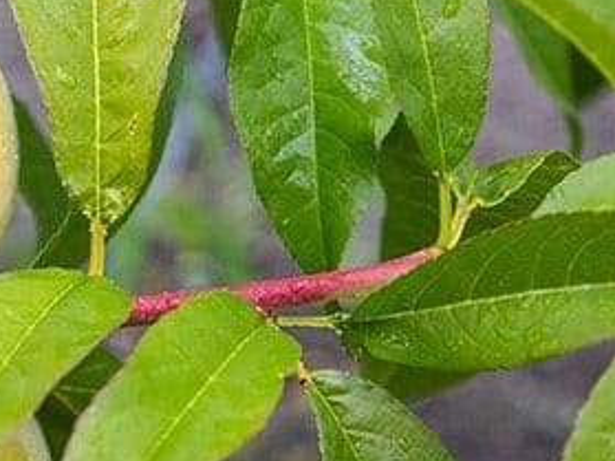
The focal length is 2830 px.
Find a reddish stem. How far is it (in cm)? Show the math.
Pixel: (289, 287)
Endpoints: (128, 316), (437, 254)
Span in pixels = sqrt((437 - 128)^2 + (316 - 254)^2) = 315 px
Actual span: about 5.7 cm
Depth = focal length * actual span / span in pixels = 2830 * 5.7 / 315 = 51.2 cm
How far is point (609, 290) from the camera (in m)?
0.472
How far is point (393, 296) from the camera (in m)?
0.503
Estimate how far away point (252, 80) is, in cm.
54.7
